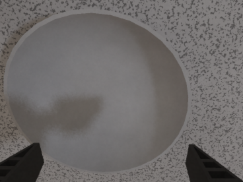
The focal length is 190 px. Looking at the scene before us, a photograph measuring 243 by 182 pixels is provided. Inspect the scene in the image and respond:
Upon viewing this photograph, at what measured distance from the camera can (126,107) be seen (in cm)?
22.2

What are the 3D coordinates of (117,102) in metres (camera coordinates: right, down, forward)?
(-0.005, 0.014, 0.220)

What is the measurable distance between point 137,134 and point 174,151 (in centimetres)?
6.9

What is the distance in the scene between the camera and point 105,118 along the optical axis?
0.23 meters

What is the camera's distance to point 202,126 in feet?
0.76

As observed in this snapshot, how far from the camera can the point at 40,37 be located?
0.16m

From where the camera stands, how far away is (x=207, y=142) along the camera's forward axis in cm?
24.2

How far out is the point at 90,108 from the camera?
0.23 meters

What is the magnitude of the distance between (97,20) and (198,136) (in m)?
0.19

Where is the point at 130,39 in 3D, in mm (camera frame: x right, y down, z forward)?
(9, -48, 172)

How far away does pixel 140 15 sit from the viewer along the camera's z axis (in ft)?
0.59

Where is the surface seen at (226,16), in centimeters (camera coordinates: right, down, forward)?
(10.2, -7.3, 17.4)

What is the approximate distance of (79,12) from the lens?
0.455ft

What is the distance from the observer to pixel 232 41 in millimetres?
184
